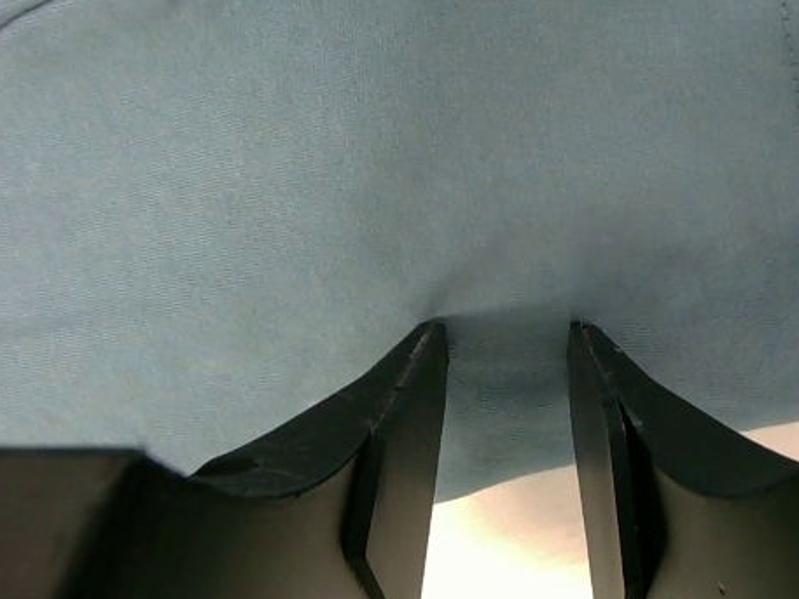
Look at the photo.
The left/right displacement of the cloth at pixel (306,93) relative to the tool tip is 4.0 cm to the left.
The gripper's remaining advance to be level with the cloth is 3.2 cm.
